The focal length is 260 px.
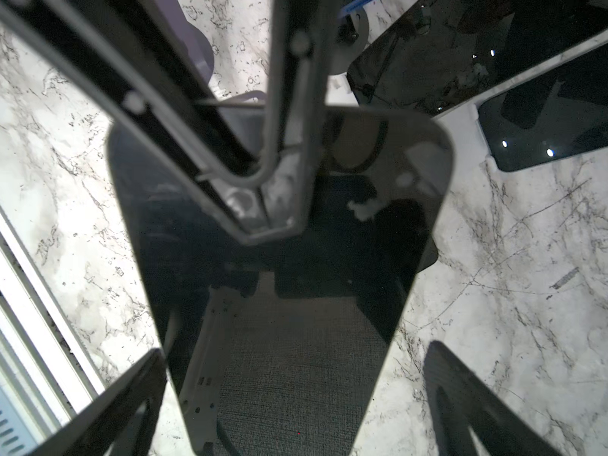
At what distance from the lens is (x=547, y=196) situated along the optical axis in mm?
348

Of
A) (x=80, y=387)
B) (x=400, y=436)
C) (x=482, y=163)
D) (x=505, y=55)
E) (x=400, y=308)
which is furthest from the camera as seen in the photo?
(x=400, y=436)

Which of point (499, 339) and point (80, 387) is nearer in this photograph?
point (80, 387)

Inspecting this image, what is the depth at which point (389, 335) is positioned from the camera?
0.084 m

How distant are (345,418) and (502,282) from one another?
339 mm

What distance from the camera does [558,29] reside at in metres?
0.146

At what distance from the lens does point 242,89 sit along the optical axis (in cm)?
26.1

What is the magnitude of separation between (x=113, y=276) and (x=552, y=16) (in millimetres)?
387

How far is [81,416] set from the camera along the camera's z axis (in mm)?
64

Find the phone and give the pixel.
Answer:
[282, 276]

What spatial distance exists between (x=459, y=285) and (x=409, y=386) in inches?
5.29

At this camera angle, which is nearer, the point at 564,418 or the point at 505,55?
the point at 505,55

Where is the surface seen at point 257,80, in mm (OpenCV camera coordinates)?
(-51, -148, 263)

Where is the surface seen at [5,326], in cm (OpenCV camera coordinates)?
(-31.1, 9.6, 24.0)

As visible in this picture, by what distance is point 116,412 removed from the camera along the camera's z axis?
0.067 metres

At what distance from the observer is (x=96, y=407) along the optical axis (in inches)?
2.59

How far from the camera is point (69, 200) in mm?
240

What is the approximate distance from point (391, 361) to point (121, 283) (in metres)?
0.327
